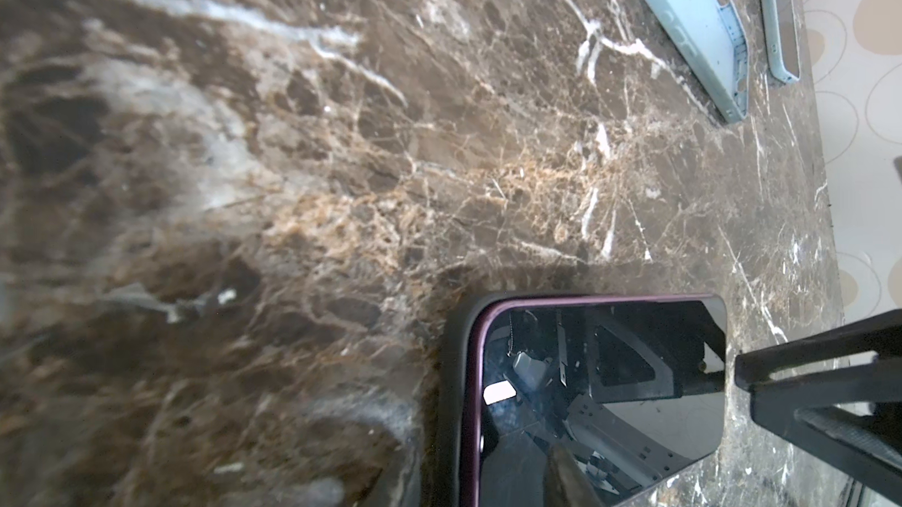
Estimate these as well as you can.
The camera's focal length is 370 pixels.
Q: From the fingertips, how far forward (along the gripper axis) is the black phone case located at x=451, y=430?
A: Roughly 0.8 cm.
